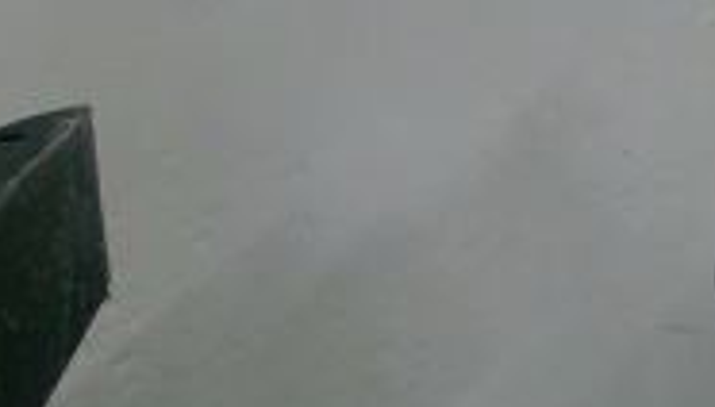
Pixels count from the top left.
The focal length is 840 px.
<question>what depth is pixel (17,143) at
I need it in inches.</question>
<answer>roughly 3.6 in</answer>
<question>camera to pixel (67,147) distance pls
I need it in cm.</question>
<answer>roughly 9.5 cm</answer>
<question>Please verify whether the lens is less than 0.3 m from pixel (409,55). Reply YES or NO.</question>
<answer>YES</answer>
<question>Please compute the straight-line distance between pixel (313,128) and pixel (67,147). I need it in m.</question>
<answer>roughly 0.057 m</answer>
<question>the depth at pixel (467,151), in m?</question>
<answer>roughly 0.145 m</answer>
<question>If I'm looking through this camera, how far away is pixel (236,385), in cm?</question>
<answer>roughly 12.9 cm</answer>
